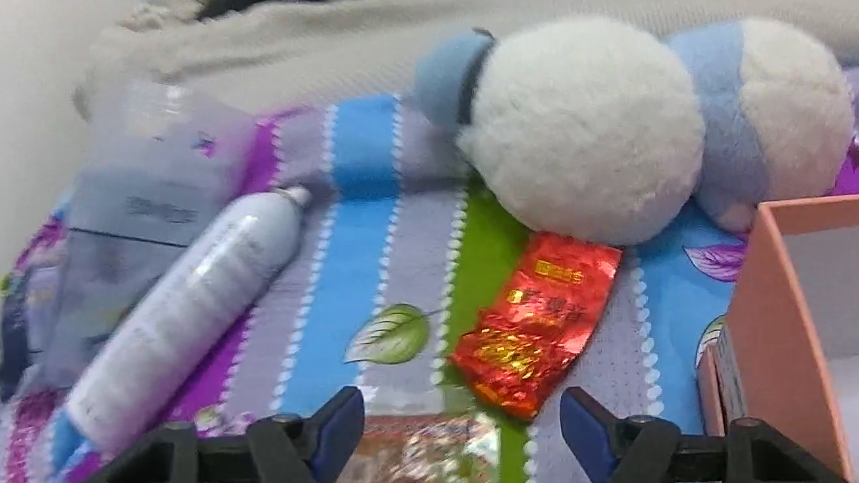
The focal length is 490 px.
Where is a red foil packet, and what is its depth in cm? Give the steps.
Location: (535, 328)
Opposite edges: (501, 289), (584, 348)
Span in the image = √((584 - 501)² + (348 - 289)²) = 102 px
Real span ≈ 5.4 cm
Distance from the camera = focal length · real span / span in the image = 490 · 5.4 / 102 = 25.9 cm
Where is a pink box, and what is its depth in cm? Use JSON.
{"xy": [782, 302], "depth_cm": 11.7}
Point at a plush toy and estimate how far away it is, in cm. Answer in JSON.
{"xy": [590, 138], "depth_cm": 23.1}
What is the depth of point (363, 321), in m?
0.29
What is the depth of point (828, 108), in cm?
20.1
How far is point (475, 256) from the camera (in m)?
0.30
